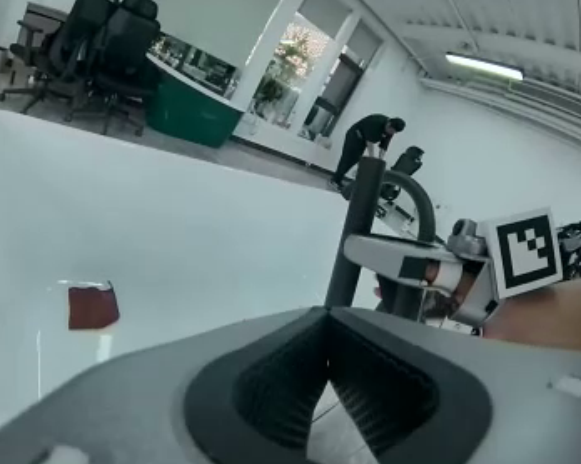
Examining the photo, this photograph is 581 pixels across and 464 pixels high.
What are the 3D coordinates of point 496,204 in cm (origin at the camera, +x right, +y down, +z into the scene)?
(306.2, -30.1, 301.4)

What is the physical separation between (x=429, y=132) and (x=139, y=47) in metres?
4.483

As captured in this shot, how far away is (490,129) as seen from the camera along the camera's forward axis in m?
3.015

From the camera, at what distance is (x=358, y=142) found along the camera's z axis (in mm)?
3614

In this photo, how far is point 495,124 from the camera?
2.944 meters

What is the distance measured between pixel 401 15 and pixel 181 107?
3360 mm

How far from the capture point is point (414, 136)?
4105mm

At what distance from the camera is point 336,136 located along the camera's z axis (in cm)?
399.2

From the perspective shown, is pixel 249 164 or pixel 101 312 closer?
pixel 101 312

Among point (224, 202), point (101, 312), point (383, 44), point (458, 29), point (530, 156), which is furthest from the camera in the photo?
point (383, 44)

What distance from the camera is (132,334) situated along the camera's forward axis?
27.18 inches

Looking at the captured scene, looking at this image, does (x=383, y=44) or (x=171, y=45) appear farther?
(x=383, y=44)

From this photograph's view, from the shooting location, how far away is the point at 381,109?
12.887ft

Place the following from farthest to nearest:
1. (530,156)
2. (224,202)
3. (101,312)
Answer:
(530,156) > (224,202) > (101,312)

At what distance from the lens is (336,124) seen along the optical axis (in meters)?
3.893

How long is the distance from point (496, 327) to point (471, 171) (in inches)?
167.46

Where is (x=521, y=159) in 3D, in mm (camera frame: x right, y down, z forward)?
(3380, -937, 2672)

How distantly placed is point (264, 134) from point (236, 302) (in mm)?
2978

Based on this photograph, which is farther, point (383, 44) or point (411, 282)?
point (383, 44)

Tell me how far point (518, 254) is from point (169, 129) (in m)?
2.781

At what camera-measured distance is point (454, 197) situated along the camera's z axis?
11.618ft

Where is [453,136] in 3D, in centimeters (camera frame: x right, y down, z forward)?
(277.4, -157.0, 351.7)

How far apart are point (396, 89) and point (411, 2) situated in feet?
5.571
